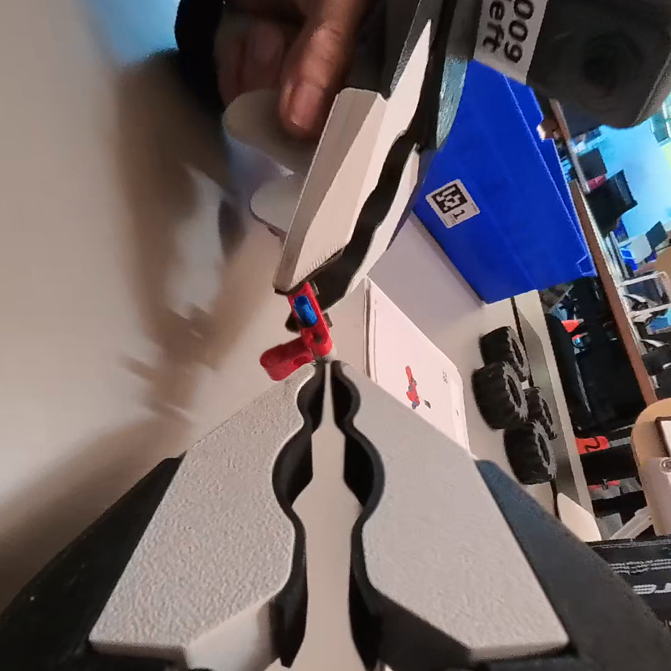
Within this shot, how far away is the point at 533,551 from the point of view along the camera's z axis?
0.072 metres

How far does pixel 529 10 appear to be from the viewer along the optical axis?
220 mm

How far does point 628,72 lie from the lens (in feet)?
0.678

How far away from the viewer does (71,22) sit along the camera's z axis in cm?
19.8

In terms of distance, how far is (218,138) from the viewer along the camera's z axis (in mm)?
247

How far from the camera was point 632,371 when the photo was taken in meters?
1.893

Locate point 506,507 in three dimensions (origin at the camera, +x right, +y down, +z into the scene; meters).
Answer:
(0.029, 0.030, 0.081)

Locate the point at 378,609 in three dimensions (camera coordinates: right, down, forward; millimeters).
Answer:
(6, 39, 65)

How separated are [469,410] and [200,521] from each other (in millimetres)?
337

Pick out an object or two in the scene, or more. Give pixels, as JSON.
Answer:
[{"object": "assembly", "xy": [299, 336]}]

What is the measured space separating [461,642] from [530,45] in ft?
0.778

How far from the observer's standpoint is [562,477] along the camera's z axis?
21.60 inches

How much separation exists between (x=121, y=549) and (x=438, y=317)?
35.5 centimetres

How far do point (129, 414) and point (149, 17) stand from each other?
0.604 ft

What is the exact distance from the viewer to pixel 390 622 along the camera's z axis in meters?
0.064
